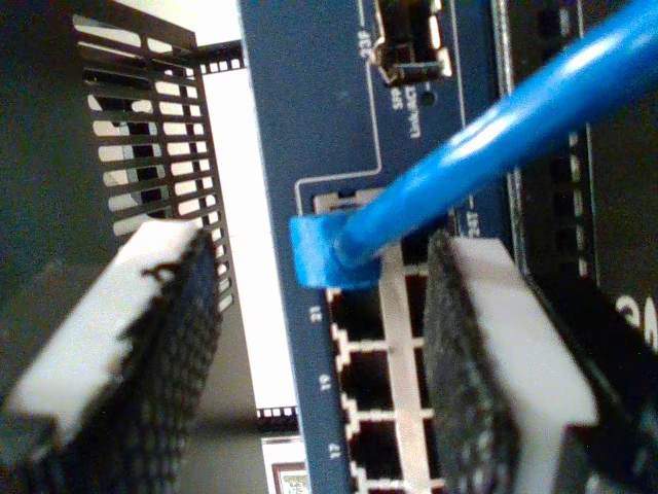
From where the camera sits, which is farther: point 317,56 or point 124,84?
point 124,84

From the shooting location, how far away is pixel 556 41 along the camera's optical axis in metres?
0.102

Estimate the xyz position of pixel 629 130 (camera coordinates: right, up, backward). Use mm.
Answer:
(47, 18, -102)

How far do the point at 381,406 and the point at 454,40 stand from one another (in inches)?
2.91

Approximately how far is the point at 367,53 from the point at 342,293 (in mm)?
48

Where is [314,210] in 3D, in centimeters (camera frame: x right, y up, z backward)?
(-0.4, 0.7, -12.6)

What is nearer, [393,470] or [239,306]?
[393,470]

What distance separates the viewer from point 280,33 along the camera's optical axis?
0.391 ft

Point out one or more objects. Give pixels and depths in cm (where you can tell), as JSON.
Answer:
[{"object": "blue switch", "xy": [309, 124], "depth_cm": 12.2}, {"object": "blue cable", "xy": [483, 135]}]

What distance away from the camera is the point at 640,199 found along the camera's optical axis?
104mm

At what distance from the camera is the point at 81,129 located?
13.62 inches

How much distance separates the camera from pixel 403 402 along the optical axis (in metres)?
0.129

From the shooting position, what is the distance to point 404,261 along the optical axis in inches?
4.89

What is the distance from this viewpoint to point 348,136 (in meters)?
0.121

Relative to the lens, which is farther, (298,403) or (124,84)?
(124,84)

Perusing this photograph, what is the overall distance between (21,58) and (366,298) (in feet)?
0.838

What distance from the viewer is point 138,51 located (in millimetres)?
429
